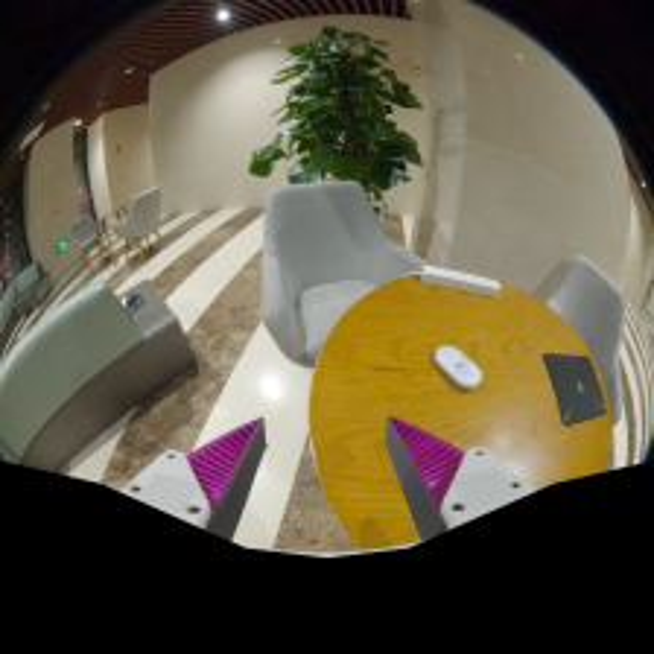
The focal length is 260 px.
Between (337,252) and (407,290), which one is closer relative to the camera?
(407,290)

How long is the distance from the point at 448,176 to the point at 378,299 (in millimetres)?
885

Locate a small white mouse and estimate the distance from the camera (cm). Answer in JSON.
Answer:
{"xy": [459, 366], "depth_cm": 41.3}

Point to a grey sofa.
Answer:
(83,366)

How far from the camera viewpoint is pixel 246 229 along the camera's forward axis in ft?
9.889

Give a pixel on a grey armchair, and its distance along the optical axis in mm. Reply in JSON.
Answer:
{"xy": [331, 252], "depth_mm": 1148}

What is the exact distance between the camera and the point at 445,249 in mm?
1073

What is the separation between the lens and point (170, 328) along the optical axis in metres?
1.083

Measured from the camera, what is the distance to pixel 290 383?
1331 millimetres

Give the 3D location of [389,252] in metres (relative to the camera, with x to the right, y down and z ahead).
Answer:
(0.280, -0.331, 1.097)

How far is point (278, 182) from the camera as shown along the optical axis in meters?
3.381

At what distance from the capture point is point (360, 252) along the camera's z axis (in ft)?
3.841

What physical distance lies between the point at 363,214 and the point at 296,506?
1318mm

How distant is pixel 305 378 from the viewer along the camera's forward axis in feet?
4.466

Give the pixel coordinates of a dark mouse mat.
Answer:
(573, 383)

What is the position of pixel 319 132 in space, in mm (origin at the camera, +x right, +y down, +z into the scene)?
(-42, -1033, 1076)

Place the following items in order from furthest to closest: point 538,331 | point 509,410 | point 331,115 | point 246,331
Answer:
point 246,331 → point 331,115 → point 538,331 → point 509,410

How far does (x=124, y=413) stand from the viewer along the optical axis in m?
1.042

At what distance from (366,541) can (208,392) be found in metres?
1.260

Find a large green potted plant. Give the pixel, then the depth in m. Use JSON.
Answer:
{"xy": [343, 112], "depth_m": 0.998}

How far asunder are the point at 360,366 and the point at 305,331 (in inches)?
19.17

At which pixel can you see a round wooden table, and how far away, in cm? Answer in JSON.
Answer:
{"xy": [410, 366], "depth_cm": 44.6}

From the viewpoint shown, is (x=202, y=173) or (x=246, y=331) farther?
(x=202, y=173)
